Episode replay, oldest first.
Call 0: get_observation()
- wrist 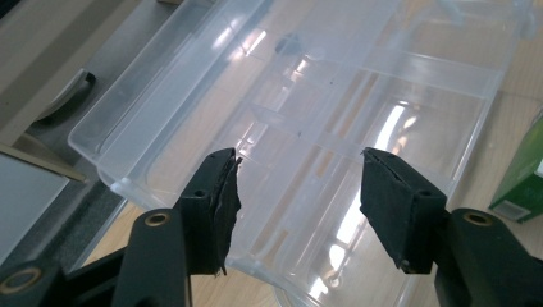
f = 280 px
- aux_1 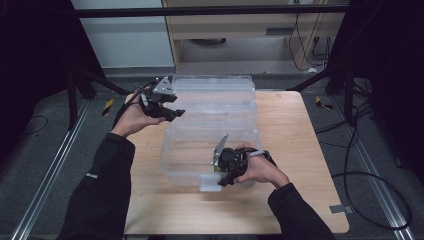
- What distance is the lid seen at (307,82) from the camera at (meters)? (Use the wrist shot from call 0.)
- 0.406 m
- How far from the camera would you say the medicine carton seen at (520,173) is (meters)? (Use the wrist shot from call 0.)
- 0.223 m
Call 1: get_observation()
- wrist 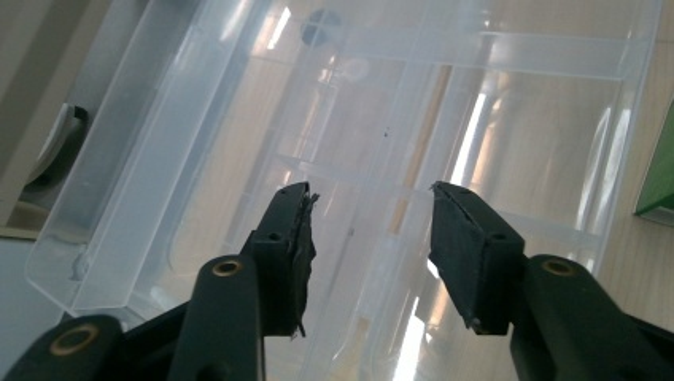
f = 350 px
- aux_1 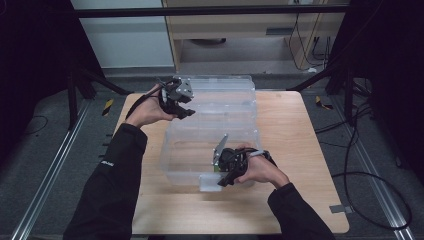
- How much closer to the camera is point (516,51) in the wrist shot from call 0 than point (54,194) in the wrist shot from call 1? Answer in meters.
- 1.151 m
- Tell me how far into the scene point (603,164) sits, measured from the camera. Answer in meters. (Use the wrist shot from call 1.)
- 0.259 m
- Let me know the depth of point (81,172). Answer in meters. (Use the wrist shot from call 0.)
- 1.336 m
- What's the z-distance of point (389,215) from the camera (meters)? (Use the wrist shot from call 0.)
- 0.083 m
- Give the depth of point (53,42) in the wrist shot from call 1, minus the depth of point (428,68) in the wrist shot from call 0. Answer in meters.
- 0.670 m
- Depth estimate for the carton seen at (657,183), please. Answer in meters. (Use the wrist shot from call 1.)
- 0.217 m
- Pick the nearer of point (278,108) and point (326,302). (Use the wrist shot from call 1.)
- point (326,302)
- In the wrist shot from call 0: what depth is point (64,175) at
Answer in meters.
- 1.218 m
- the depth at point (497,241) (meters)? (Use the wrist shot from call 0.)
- 0.058 m
